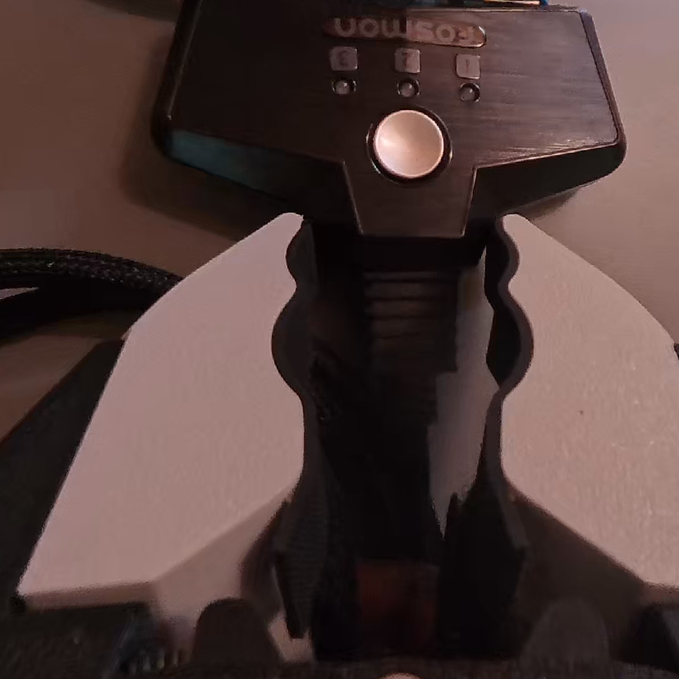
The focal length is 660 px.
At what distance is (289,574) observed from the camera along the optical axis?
0.255 ft

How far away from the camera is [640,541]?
0.221ft

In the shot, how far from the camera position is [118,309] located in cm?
14.2

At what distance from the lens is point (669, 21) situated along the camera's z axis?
0.515 feet

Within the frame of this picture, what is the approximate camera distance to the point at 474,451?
150 millimetres

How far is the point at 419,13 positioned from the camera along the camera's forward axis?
131 mm

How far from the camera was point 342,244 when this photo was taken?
133mm
